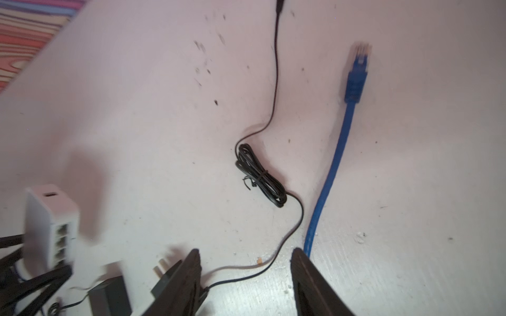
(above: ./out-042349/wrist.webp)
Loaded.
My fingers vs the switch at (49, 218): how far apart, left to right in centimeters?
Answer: 19.8 centimeters to the left
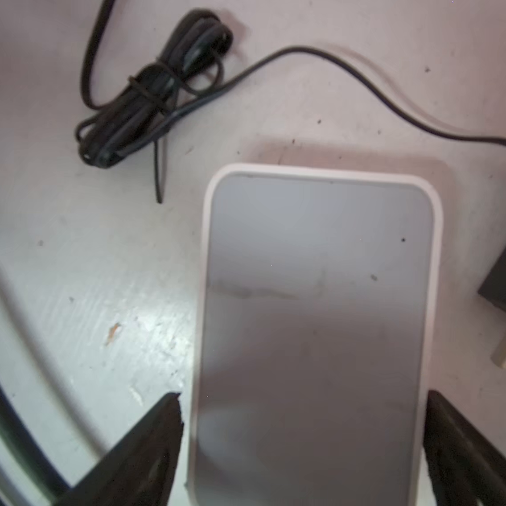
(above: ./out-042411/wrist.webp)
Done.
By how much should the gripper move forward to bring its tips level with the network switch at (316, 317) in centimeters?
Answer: 0.7 centimeters
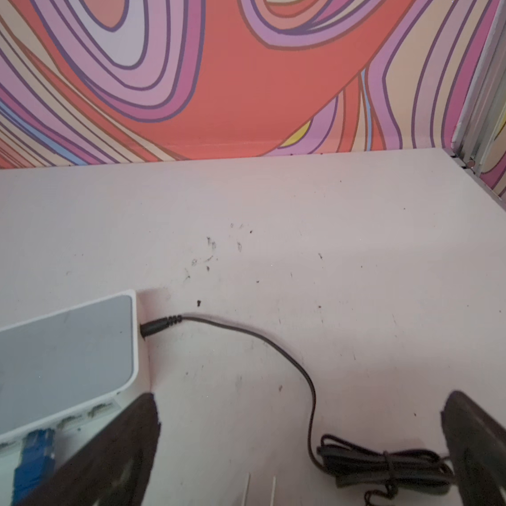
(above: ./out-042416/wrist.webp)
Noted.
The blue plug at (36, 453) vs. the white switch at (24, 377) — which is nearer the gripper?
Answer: the blue plug
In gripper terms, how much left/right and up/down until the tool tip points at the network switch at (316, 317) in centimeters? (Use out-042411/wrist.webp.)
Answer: 0.7 centimeters to the right, then 2.8 centimeters up
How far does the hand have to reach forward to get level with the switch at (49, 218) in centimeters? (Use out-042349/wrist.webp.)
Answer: 7.7 centimeters
